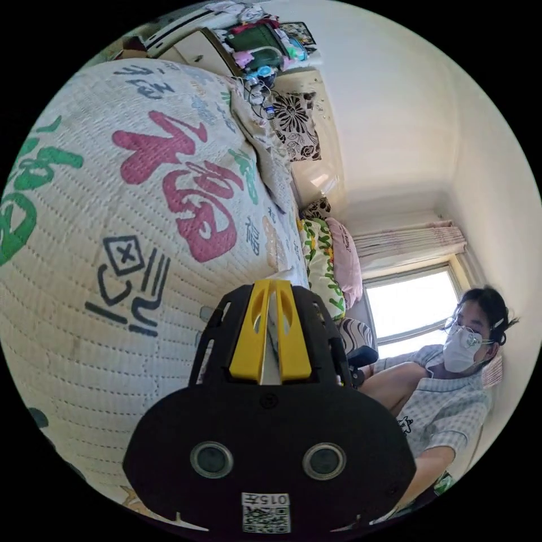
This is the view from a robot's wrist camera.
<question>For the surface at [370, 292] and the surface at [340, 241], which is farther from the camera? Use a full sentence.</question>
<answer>Between the surface at [370, 292] and the surface at [340, 241], the one lying at greater depth is the surface at [370, 292].</answer>
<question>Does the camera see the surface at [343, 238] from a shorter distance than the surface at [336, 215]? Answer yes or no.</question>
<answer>Yes</answer>
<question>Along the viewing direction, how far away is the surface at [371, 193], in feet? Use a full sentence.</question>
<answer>The camera sees the surface at [371, 193] at a depth of 4.9 feet.</answer>
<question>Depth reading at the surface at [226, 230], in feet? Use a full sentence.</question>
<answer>In this image, the depth of the surface at [226, 230] is roughly 0.6 feet.</answer>
